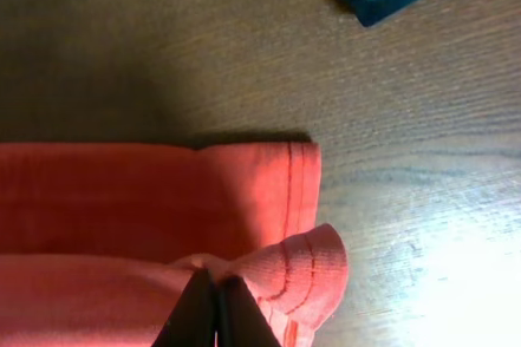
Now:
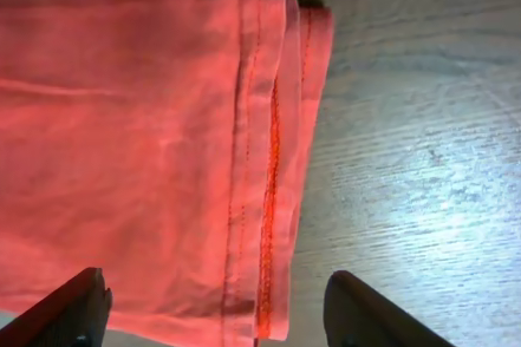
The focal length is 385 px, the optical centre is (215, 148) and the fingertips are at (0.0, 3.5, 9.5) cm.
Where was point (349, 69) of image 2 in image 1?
[336, 183]
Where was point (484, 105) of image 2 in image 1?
[447, 207]
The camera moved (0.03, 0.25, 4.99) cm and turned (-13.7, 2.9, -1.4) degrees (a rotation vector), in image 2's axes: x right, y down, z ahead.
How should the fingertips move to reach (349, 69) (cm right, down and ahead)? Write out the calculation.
Match in image 1: (336, 183)
Lens distortion: small
Without the rotation = (336, 183) rotated by (13.7, -2.9, 1.4) degrees = (316, 93)
Parallax in x = 316 - 349 = -33 px
Pixels from centre = 316 - 215 = 101 px
Depth = (focal length * move right - pixels from centre * move ahead) / parallax = (385 * 0.03 - 101 * 4.99) / (-33) = (11.55 - 503.99) / (-33) = -492.44 / (-33) = 14.9 cm
Right of the camera = (x - centre x) * depth / focal length = (349 - 215) * 14.9 / 385 = 5.2 cm
Down from the camera = (y - centre y) * depth / focal length = (69 - 148) * 14.9 / 385 = -3.1 cm
Offset = (right, down, depth) - fingertips = (5.2, -3.1, 14.9) - (0.0, 3.5, 9.5) = (5.2, -6.6, 5.4) cm
Would the fingertips close on that exact spot? no
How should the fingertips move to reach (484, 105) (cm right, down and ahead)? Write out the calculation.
Match in image 1: (447, 207)
Lens distortion: small
Without the rotation = (447, 207) rotated by (13.7, -2.9, 1.4) degrees = (419, 119)
Parallax in x = 419 - 484 = -65 px
Pixels from centre = 419 - 215 = 204 px
Depth = (focal length * move right - pixels from centre * move ahead) / parallax = (385 * 0.03 - 204 * 4.99) / (-65) = (11.55 - 1017.96) / (-65) = -1006.41 / (-65) = 15.5 cm
Right of the camera ~ 11.0 cm
Down from the camera ~ -1.8 cm
Offset = (right, down, depth) - fingertips = (11.0, -1.8, 15.5) - (0.0, 3.5, 9.5) = (11.0, -5.3, 6.0) cm
Would the fingertips close on that exact spot? no
